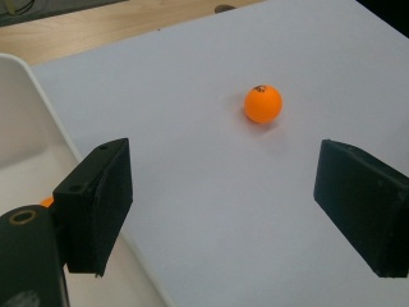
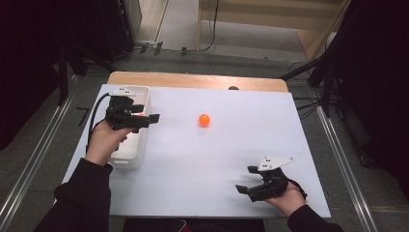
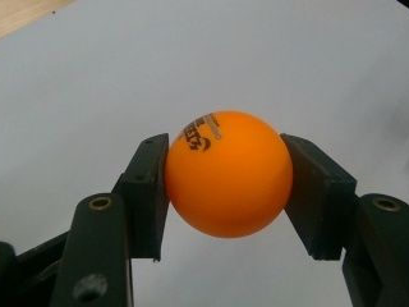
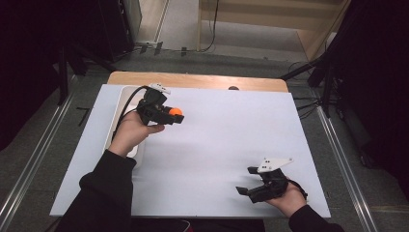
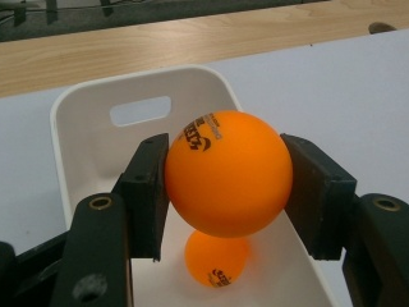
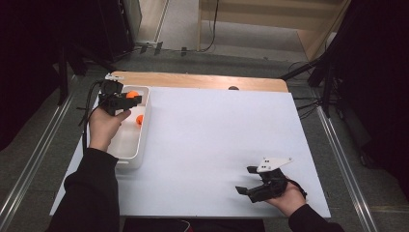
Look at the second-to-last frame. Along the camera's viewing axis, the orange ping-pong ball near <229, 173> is 7.9 cm out.
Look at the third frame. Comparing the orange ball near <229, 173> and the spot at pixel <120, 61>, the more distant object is the spot at pixel <120, 61>.
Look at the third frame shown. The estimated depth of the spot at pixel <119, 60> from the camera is 27.5 cm.
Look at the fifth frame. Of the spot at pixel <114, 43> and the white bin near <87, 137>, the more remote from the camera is the spot at pixel <114, 43>.
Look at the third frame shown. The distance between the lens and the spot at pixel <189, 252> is 21.8 cm.
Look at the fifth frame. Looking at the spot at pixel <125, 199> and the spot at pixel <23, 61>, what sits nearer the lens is the spot at pixel <125, 199>.
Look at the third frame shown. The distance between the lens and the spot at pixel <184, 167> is 8.4 cm.
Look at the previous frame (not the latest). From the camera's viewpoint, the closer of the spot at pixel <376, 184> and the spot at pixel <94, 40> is the spot at pixel <376, 184>.
